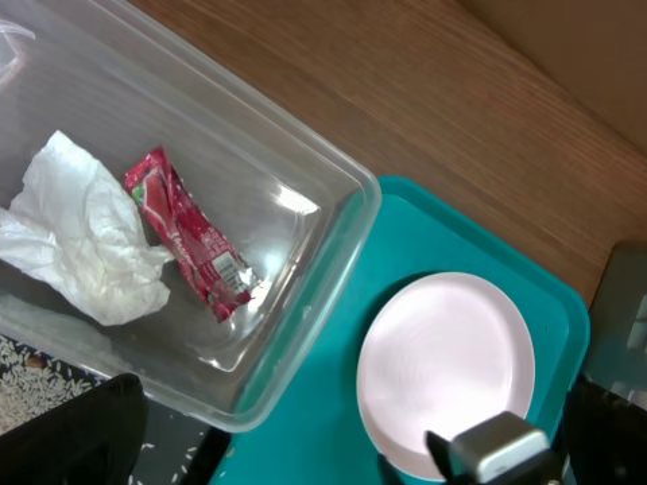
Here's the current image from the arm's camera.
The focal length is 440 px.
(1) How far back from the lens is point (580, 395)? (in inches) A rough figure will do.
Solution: Looks like 3 inches.
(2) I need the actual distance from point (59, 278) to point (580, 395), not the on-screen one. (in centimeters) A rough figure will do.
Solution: approx 30 centimeters
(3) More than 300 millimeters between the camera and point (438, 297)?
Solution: yes
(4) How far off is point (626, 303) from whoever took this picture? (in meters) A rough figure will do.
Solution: It's roughly 0.43 meters from the lens.
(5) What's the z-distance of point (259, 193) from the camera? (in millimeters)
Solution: Depth: 374 millimeters.
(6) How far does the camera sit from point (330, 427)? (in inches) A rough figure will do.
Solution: 15 inches from the camera.
